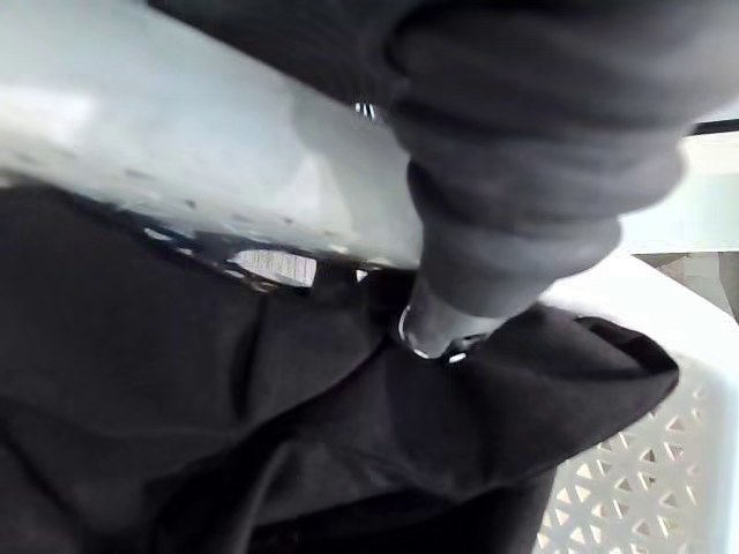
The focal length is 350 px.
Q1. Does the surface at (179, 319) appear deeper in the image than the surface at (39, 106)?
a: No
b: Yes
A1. b

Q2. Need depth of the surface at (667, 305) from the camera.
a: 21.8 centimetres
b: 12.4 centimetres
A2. b

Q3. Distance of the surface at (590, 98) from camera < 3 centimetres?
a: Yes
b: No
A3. b

